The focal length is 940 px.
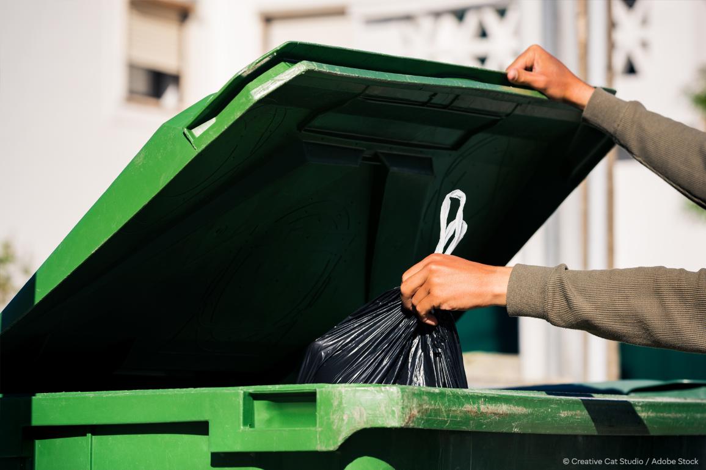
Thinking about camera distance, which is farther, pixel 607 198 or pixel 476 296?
pixel 607 198

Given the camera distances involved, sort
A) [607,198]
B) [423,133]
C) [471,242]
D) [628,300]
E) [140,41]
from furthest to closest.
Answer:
[140,41], [607,198], [471,242], [423,133], [628,300]

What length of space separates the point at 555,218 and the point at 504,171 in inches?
248

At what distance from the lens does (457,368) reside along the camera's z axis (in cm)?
243

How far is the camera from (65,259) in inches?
93.6

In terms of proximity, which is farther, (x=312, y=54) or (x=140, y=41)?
(x=140, y=41)

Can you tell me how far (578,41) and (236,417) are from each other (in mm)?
7656

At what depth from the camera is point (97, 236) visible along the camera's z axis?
7.61 feet

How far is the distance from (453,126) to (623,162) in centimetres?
1096

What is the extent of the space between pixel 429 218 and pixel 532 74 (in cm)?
70

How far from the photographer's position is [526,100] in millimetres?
2580

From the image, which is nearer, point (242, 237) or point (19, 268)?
point (242, 237)

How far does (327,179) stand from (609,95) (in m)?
0.83

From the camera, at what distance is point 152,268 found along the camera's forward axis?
105 inches

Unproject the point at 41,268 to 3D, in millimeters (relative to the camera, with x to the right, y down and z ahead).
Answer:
(-803, 87, 2420)

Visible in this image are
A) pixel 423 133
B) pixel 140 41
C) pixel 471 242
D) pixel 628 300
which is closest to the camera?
pixel 628 300

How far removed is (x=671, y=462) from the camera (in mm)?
2475

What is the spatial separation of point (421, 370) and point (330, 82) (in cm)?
75

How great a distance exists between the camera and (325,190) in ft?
9.21

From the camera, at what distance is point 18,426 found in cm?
240

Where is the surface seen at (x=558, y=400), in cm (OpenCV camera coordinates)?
(47, 38, 215)

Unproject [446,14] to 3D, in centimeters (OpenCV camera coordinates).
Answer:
(115, -273, 1160)

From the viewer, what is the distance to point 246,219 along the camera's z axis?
274 centimetres
